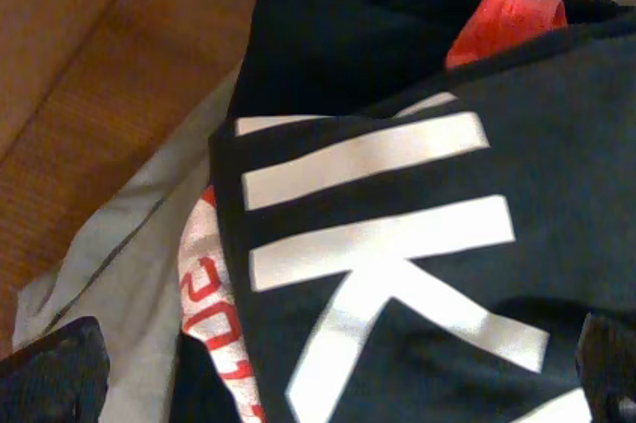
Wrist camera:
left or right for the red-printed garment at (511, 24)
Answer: right
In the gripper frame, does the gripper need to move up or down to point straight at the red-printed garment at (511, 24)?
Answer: up
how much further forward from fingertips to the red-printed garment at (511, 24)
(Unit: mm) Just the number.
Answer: 162
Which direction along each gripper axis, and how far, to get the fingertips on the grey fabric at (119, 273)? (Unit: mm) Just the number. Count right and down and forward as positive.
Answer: (-115, 85, 128)
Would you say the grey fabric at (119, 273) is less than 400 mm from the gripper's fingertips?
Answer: yes
